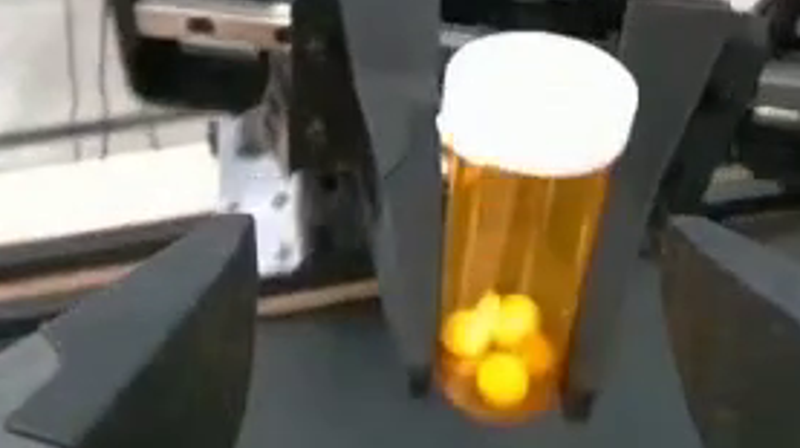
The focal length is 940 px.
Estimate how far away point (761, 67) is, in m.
0.190
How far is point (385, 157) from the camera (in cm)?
17.4
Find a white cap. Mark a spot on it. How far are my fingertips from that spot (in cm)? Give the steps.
Where the fingertips would meet: pixel (456, 272), depth ≈ 11.0 cm
White cap: pixel (538, 108), depth ≈ 12.3 cm
Ahead = object depth - fingertip depth = 12.3 - 11.0 = 1.3 cm
Right of the fingertips ≈ 1.2 cm
Down from the fingertips ≈ -1.9 cm
Total distance = √(ahead² + right² + down²) = √(1.3² + 1.2² + (-1.9)²) = 2.6 cm
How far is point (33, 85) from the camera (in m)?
2.708
